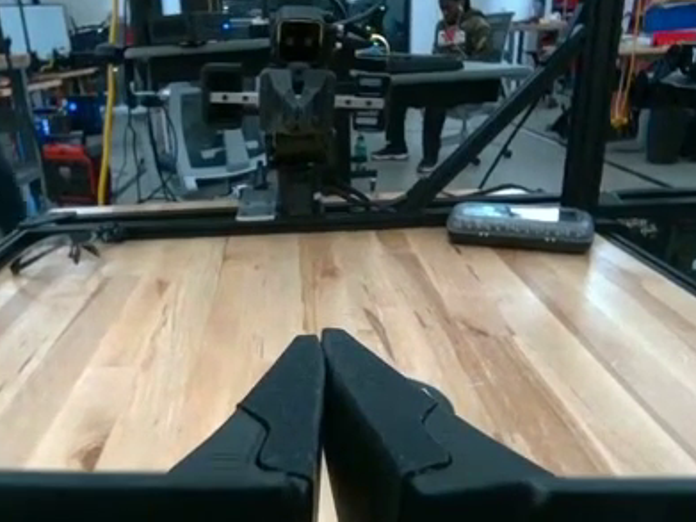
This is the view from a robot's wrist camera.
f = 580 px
1. Camera distance of the spot at (330, 303)?
57.9 cm, roughly.
2. The spot at (79, 392) and the spot at (330, 303): distance?
Somewhere around 25.0 cm.
3. For this image, is the camera closer to the spot at (481, 392) or not, when compared with the spot at (353, 469)?
No.
